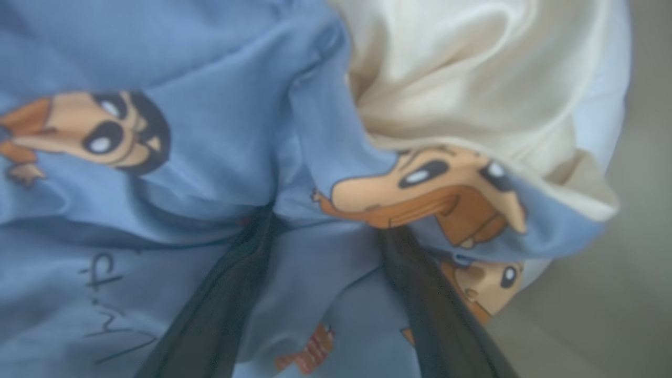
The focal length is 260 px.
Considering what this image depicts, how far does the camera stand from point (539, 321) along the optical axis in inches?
10.35

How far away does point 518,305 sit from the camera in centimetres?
27.3

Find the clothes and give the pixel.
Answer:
[210, 157]
